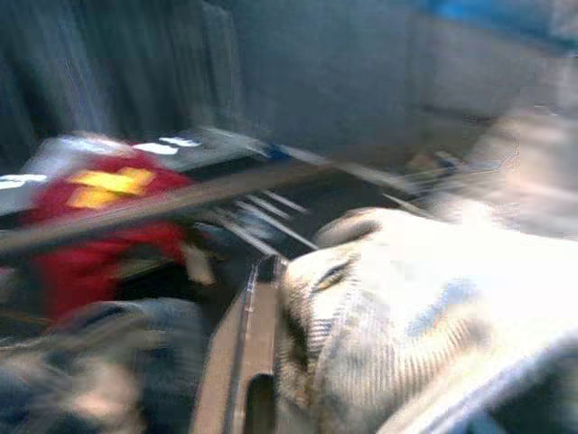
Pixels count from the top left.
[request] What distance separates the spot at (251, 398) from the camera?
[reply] 6.7cm
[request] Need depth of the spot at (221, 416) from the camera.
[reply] 6.5cm
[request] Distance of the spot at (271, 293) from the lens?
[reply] 8.5cm
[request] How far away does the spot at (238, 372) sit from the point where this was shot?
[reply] 7.1cm
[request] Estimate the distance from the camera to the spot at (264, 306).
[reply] 8.3cm
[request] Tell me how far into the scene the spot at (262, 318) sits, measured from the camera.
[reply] 8.1cm
